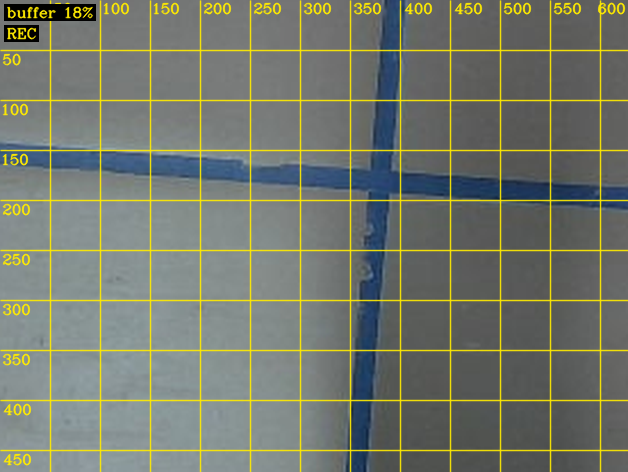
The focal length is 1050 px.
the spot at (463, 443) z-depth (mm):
501
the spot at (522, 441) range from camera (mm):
501
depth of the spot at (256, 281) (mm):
493
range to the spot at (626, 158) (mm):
487
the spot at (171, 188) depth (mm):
488
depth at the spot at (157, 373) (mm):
497
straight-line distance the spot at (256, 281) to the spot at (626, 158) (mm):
182
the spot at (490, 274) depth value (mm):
493
